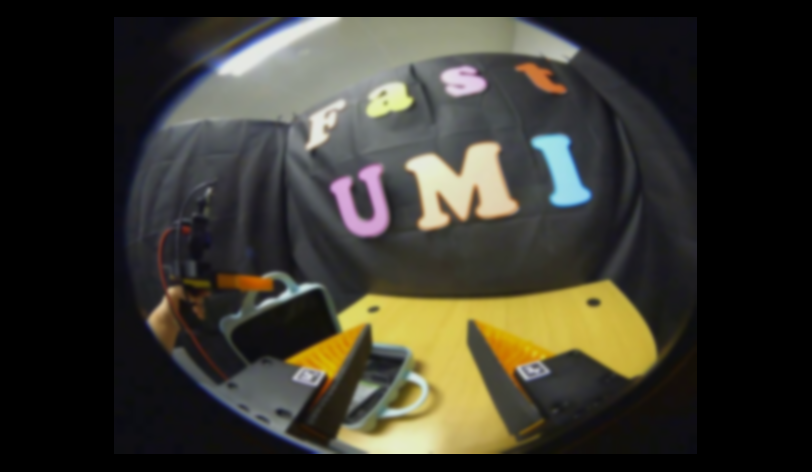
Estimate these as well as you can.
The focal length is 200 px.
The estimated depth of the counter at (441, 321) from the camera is 58.7 centimetres.
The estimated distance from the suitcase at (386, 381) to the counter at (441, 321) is 30.0 centimetres.
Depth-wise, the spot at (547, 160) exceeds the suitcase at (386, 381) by 15.7 centimetres.
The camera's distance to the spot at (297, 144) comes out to 92.1 centimetres.
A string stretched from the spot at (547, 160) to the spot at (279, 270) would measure 136.0 centimetres.
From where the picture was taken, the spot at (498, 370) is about 6.9 centimetres away.
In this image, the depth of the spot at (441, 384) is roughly 32.7 centimetres.
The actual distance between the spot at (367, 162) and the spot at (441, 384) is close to 90.1 centimetres.
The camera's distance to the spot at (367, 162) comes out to 76.4 centimetres.
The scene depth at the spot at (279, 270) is 88.2 centimetres.
